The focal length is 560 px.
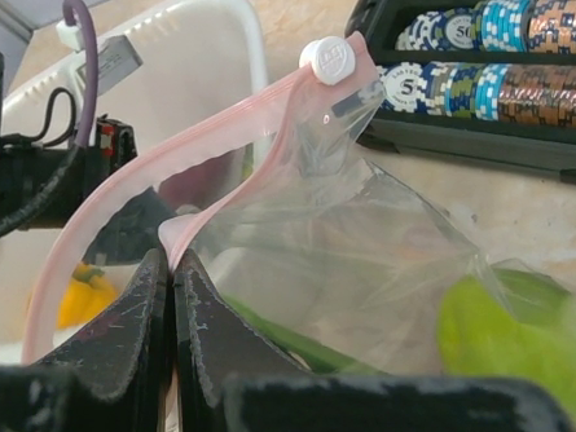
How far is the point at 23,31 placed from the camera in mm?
935

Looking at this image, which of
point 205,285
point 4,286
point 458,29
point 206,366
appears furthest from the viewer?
point 4,286

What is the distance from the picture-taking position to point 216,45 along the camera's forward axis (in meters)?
0.48

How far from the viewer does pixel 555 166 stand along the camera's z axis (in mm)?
380

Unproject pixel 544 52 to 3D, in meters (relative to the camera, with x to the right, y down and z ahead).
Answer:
(0.161, -0.106, 0.384)

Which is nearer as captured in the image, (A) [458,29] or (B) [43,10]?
(A) [458,29]

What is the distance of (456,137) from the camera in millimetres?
401

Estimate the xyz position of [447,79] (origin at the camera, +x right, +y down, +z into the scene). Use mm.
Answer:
(104, -92, 392)

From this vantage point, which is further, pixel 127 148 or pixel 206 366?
pixel 127 148

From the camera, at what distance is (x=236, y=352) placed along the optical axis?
83 mm

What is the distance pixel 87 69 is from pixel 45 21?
0.73m

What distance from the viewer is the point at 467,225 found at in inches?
16.47

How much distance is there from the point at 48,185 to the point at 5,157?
0.109ft

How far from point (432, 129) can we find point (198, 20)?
20.8cm

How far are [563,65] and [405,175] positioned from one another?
13.3 centimetres

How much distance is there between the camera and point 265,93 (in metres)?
0.18

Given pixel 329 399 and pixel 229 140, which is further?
pixel 229 140

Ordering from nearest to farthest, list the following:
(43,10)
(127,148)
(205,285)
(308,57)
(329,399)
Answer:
1. (329,399)
2. (205,285)
3. (308,57)
4. (127,148)
5. (43,10)

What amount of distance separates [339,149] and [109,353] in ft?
0.43

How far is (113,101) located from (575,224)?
15.96 inches

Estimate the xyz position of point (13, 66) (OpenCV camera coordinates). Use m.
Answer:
(-0.492, -0.269, 0.927)

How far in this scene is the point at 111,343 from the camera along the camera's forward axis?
0.08 meters

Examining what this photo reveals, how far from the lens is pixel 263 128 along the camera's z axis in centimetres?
18.3
